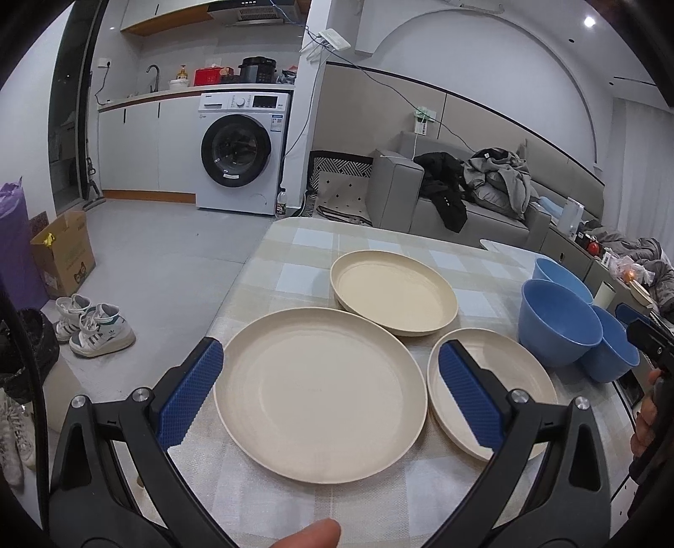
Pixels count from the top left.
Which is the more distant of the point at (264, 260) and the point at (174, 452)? the point at (264, 260)
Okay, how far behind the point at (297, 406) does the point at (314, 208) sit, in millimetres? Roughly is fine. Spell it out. two thousand three hundred forty-one millimetres
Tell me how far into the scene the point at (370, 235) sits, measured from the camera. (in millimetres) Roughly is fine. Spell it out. seven hundred thirty-eight millimetres
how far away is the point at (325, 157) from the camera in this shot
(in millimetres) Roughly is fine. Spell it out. two thousand six hundred fifty-seven millimetres
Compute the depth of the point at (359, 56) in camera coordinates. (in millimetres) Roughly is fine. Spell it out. two thousand sixty-four millimetres
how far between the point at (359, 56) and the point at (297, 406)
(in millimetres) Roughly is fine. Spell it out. two thousand nine hundred sixty-five millimetres
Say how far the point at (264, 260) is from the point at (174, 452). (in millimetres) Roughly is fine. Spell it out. four hundred eight millimetres
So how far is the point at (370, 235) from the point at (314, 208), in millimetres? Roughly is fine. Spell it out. one thousand nine hundred forty-two millimetres
